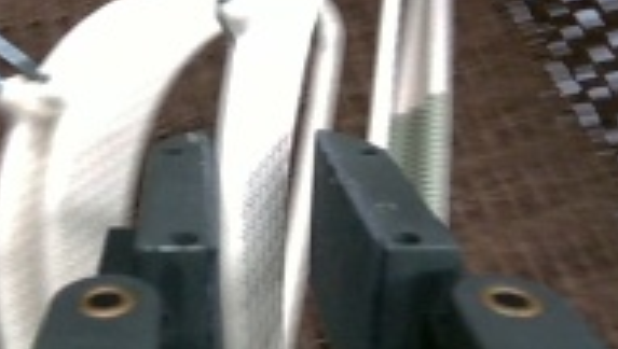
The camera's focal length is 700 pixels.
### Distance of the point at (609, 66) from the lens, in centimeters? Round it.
Close to 26 cm.

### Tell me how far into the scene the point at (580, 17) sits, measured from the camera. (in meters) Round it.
Close to 0.27 m.

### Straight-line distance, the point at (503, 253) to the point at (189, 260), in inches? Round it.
Around 7 in.

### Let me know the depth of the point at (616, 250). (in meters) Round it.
The depth is 0.26 m.

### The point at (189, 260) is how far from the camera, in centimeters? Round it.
The camera is 8 cm from the point at (189, 260).

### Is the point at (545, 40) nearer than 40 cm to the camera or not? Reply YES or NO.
YES

